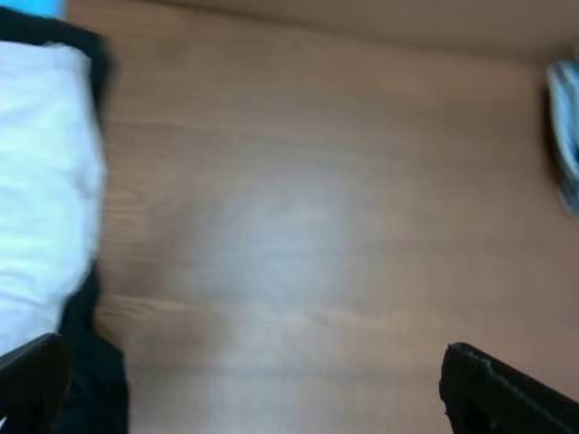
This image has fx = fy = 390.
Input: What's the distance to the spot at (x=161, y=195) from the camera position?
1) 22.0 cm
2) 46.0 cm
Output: 2)
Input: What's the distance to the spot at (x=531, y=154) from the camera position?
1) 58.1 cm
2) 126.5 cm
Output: 1)
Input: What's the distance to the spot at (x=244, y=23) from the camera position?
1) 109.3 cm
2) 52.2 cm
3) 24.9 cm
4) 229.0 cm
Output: 2)
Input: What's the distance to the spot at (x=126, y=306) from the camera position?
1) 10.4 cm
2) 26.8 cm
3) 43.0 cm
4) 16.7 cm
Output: 3)
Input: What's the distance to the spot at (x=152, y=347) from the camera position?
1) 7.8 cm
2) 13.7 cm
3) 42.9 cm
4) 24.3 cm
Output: 3)
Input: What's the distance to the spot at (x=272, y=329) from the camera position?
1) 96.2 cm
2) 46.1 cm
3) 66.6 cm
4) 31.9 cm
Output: 2)
